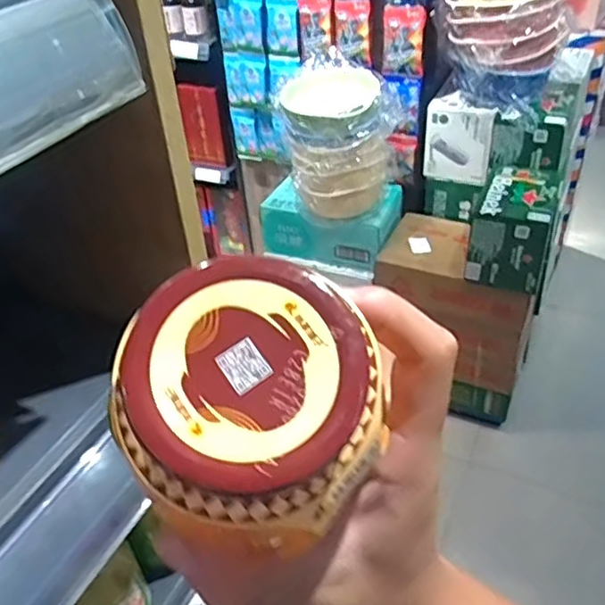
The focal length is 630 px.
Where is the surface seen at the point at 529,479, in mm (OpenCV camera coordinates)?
(646, 504, 1787)

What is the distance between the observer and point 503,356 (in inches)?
66.99

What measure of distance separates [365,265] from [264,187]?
55.3 cm

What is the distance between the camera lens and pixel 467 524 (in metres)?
1.71

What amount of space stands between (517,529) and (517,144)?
1.03m

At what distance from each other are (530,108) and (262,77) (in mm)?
747

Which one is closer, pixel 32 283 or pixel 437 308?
pixel 32 283

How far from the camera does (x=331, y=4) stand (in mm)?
1620

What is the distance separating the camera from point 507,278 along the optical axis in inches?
60.13

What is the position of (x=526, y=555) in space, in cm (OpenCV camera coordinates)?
(59.5, 67.3, 167.2)

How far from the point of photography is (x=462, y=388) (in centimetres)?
180.2

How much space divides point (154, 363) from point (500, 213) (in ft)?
4.65

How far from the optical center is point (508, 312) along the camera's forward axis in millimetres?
1591

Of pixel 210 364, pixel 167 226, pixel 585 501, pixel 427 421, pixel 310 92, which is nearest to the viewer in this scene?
pixel 210 364

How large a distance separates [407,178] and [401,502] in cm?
166.2

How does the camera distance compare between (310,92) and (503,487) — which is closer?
(310,92)

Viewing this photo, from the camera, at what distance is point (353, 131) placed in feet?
4.95

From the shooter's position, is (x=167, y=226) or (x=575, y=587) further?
(x=575, y=587)

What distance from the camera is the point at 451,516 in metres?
1.72

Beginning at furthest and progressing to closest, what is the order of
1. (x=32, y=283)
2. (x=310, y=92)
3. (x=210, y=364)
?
(x=310, y=92), (x=32, y=283), (x=210, y=364)

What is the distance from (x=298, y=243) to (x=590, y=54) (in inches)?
41.09

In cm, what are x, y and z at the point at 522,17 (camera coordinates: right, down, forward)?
(50.9, -66.0, 145.3)

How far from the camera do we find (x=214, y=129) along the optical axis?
2111mm
